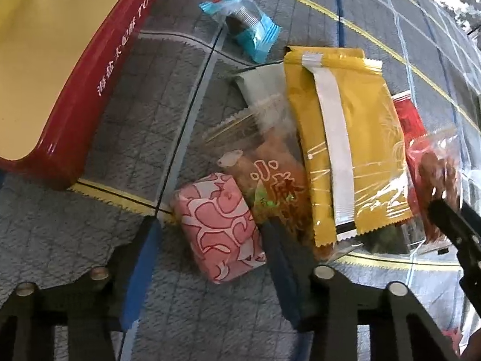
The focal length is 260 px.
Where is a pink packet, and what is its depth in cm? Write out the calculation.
Pixel: (218, 228)
Edge pixels: (199, 179), (239, 276)
Apparent span = sqrt((239 - 199)^2 + (276 - 179)^2) = 105 px
Physical span ≈ 5.1 cm
Distance from the camera = focal length * physical span / apparent span = 260 * 5.1 / 105 = 12.6 cm
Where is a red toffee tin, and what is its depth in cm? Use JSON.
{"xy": [98, 51], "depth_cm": 10.8}
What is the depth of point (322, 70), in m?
0.125
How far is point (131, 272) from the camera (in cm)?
7.5
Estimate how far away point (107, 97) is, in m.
0.142
